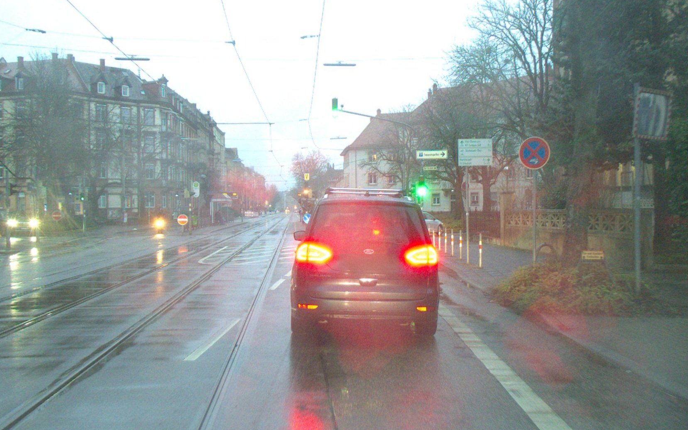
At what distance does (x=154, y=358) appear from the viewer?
7.27 metres

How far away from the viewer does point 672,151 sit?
13.1m

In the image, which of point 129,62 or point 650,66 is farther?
point 129,62

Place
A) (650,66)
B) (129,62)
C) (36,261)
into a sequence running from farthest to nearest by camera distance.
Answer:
(36,261)
(129,62)
(650,66)

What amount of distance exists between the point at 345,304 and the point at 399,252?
32.4 inches

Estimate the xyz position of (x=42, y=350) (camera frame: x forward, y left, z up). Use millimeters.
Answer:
(7682, 3385, -1451)

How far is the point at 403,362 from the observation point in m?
7.55

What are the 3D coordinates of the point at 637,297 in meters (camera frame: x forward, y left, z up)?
(10.07, -4.49, -1.20)

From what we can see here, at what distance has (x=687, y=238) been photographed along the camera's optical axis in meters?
13.2

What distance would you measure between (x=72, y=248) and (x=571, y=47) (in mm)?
43356

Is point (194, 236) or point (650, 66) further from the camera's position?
point (194, 236)

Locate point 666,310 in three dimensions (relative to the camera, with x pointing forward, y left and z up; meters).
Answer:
(9.65, -4.73, -1.34)

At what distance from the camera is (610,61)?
50.9 ft

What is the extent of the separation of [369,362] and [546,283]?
4754mm

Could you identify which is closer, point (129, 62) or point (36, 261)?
point (129, 62)

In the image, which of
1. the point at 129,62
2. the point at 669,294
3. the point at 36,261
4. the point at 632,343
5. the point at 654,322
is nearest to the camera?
the point at 632,343

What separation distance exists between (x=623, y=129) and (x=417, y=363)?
11141 mm

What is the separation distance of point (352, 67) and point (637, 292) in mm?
26221

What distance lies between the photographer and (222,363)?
281 inches

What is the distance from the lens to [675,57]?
1512 centimetres

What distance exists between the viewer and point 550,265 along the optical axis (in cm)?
1226

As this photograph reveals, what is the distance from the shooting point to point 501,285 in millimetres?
13095

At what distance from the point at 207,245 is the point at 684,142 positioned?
34.1 metres
